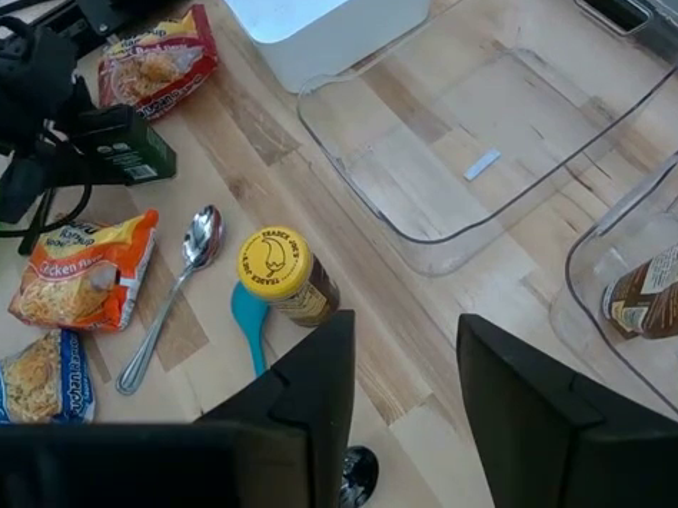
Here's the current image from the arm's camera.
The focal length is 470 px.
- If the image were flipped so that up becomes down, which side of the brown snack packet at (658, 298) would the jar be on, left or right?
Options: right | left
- left
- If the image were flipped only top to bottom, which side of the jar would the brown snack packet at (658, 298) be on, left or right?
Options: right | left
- right
